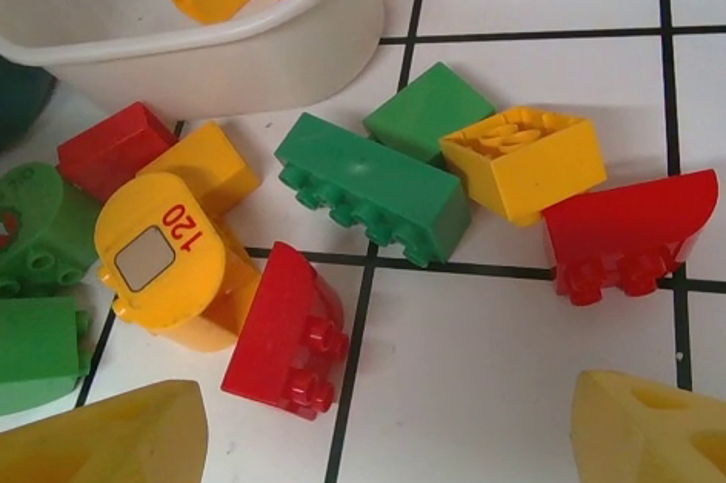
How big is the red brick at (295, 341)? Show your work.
Actual size ≈ 4.2 cm
Opposite edges: (272, 407), (319, 275)
Apparent size = √((319 - 272)² + (407 - 275)²) = 140 px
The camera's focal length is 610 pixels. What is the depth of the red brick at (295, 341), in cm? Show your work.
Depth = focal length × actual size / apparent size = 610 × 4.2 / 140 = 18.3 cm
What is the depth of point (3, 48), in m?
0.22
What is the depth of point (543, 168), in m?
0.17
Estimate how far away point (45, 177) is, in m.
0.23
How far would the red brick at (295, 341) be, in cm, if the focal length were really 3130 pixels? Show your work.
Depth = focal length × actual size / apparent size = 3130 × 4.2 / 140 = 93.9 cm
